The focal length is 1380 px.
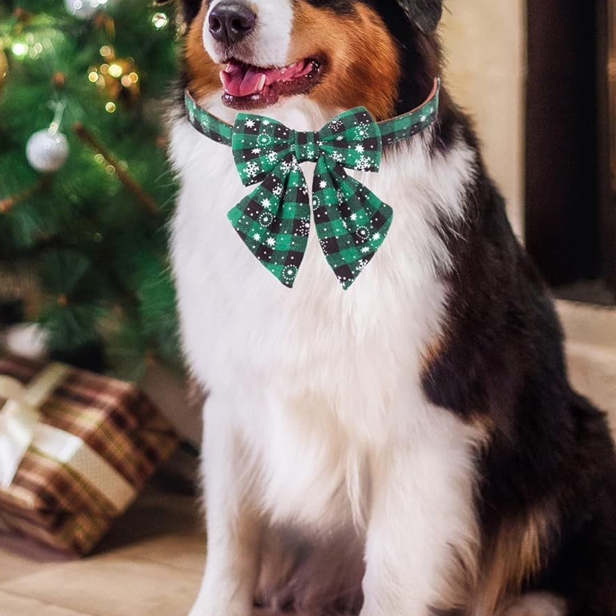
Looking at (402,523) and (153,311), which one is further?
(153,311)

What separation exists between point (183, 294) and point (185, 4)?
16.2 inches

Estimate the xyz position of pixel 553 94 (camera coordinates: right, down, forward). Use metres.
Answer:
(0.52, -0.45, 2.92)

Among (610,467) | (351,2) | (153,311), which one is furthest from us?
(153,311)

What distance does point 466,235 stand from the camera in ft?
6.02

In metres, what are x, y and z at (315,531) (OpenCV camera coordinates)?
(0.01, 0.32, 1.97)

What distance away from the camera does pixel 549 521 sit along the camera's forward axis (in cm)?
198

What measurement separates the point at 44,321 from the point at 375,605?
3.46ft

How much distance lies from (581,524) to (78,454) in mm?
868

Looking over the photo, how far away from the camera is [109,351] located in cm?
275

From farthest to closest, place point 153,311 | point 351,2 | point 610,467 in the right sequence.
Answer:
point 153,311
point 610,467
point 351,2

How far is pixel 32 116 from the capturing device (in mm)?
2470

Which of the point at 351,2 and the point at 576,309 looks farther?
the point at 576,309

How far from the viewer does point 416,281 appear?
1.80 m

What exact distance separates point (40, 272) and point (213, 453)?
806mm

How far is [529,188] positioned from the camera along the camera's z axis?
9.55ft

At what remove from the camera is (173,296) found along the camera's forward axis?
252 cm

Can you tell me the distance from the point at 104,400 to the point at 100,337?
283mm

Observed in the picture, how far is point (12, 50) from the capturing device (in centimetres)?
249

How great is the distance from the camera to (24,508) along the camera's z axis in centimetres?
234

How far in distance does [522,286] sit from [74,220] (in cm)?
99

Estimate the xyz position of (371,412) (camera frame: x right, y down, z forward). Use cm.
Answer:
(8, 14, 181)

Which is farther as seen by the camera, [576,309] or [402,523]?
[576,309]
